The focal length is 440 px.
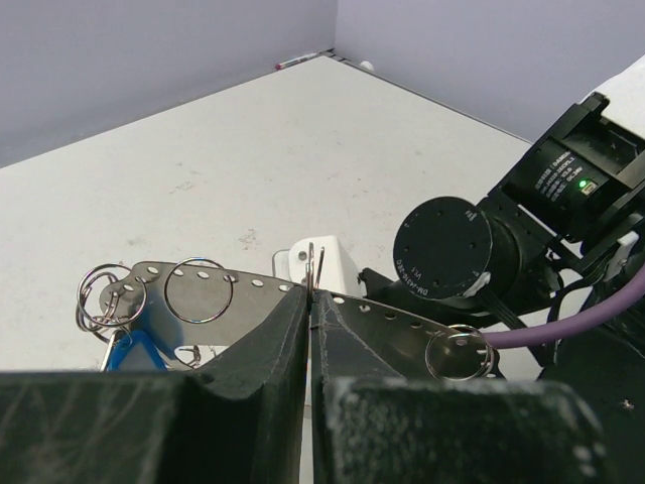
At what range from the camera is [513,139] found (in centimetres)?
77.0

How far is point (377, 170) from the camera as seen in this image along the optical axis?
675mm

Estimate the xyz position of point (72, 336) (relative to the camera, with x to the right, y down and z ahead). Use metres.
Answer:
(-0.248, 0.094, 0.431)

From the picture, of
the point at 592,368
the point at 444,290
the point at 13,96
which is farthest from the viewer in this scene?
the point at 13,96

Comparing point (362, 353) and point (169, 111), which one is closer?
point (362, 353)

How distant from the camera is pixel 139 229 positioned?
21.51 inches

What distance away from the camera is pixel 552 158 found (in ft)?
0.846

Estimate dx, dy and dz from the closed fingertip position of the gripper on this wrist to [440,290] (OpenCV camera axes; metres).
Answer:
(0.064, 0.006, 0.071)

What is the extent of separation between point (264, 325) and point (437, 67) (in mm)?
909

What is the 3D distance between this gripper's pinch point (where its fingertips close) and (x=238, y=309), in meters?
0.026

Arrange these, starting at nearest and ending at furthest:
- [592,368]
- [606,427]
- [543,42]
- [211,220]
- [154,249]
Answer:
[606,427], [592,368], [154,249], [211,220], [543,42]

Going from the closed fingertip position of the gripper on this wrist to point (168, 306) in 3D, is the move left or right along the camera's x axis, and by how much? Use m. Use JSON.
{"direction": "left", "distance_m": 0.050}

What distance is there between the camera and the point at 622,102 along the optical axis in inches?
9.69

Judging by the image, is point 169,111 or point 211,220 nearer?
point 211,220

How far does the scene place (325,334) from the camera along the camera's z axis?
0.328ft

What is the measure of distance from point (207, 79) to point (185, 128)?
18.0 cm

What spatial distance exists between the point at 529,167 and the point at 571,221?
0.041 m

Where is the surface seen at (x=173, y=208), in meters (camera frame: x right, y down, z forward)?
(-0.197, -0.045, 0.580)

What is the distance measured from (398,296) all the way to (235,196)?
36.4 centimetres

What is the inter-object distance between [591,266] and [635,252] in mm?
31

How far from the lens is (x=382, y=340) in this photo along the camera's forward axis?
0.152 meters

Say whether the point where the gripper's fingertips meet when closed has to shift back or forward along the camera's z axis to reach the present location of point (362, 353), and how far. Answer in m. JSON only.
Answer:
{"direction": "back", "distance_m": 0.061}

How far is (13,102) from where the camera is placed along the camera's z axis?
62.5 centimetres

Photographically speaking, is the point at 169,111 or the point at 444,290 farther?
the point at 169,111

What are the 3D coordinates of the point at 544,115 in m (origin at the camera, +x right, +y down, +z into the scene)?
(0.407, -0.231, 0.791)

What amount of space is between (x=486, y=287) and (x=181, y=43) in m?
0.738

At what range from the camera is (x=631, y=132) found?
23.9cm
